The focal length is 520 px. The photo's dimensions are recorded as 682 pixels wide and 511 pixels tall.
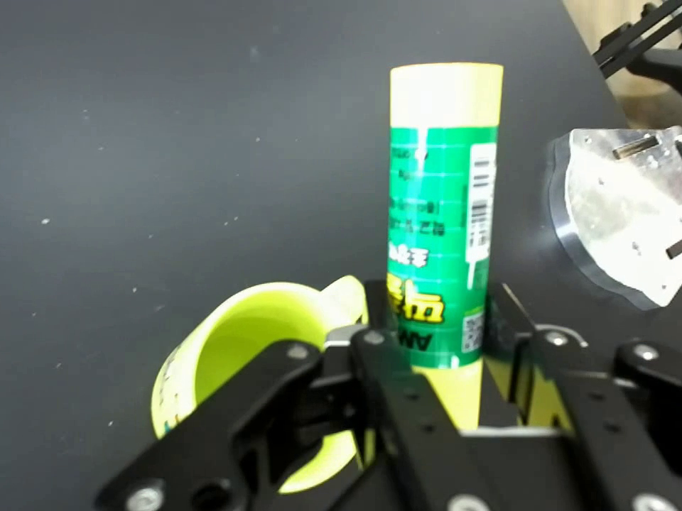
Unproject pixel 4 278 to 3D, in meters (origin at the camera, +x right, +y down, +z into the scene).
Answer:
(-0.171, 0.012, 0.265)

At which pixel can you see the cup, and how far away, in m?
(235, 332), 0.256 m

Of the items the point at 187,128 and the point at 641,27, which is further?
the point at 641,27

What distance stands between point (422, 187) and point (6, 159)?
0.811 ft

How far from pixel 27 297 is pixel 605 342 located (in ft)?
1.468

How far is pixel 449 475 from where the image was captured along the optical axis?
0.074 metres

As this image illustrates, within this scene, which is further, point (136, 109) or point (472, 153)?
point (136, 109)

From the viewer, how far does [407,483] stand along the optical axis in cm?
7.8

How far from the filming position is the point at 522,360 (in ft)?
0.437

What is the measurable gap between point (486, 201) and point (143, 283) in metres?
0.213

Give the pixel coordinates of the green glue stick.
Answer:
(444,191)

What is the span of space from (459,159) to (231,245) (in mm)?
210

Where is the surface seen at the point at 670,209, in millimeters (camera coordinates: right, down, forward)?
(354, -49, 559)

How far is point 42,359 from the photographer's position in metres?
0.261

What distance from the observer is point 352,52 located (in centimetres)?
43.1

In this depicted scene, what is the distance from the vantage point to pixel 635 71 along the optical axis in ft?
7.248

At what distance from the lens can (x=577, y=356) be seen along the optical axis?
0.393ft

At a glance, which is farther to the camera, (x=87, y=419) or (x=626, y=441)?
(x=87, y=419)

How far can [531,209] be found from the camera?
0.477 metres
